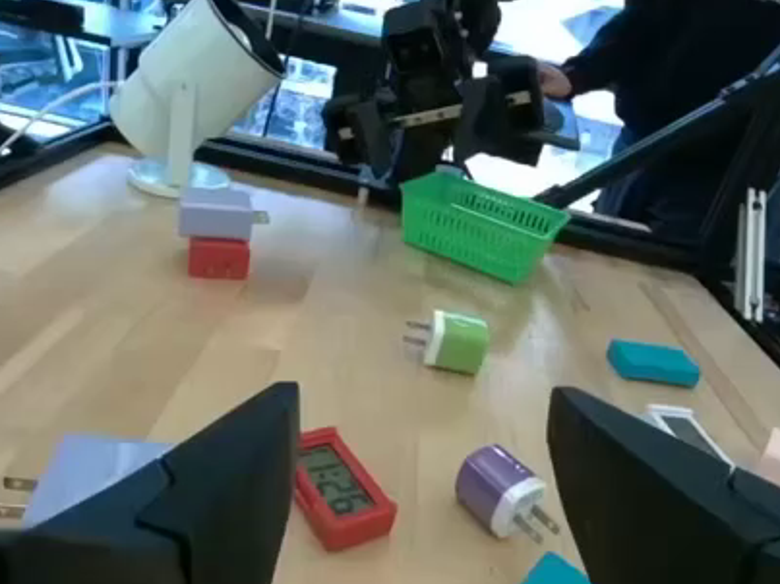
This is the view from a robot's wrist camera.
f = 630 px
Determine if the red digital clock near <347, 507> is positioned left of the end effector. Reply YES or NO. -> YES
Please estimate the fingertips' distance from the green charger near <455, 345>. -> 32.1 cm
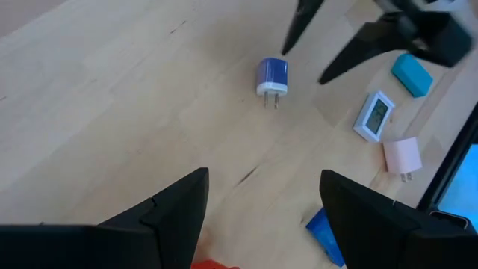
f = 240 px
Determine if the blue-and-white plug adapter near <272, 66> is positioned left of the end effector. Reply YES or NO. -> NO
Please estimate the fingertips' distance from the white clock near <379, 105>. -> 28.3 cm
